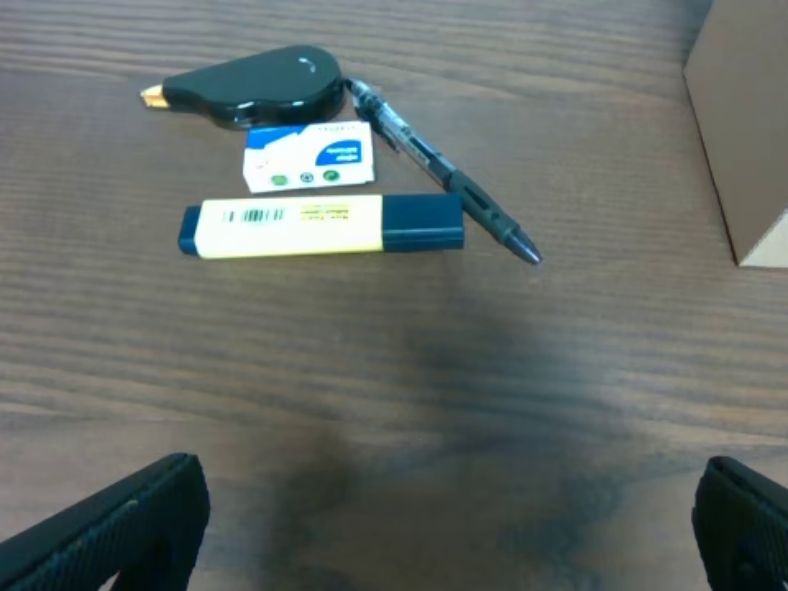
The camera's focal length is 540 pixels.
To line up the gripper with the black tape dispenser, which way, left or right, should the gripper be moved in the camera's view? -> left
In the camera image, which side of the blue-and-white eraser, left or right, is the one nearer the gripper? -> right
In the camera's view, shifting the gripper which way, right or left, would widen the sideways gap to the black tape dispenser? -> right
